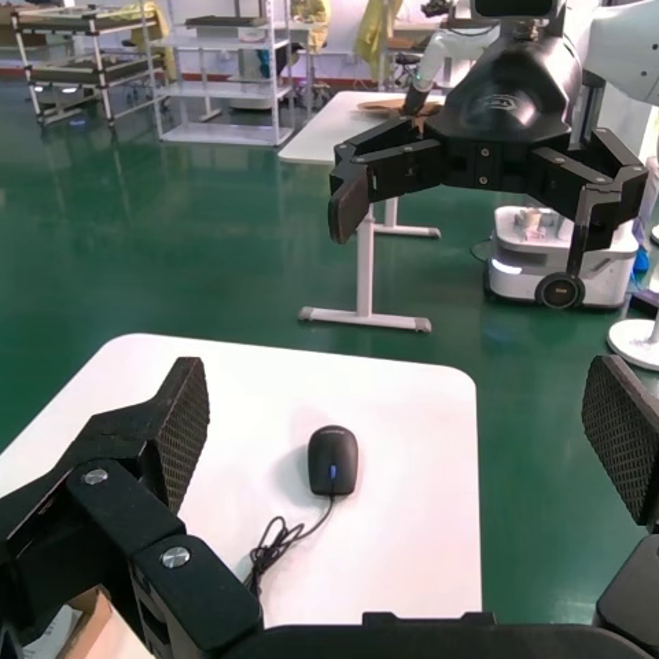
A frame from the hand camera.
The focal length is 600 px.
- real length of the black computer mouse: 3.1 inches.
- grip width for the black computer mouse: 2.2 inches.
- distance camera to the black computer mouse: 26.6 inches.
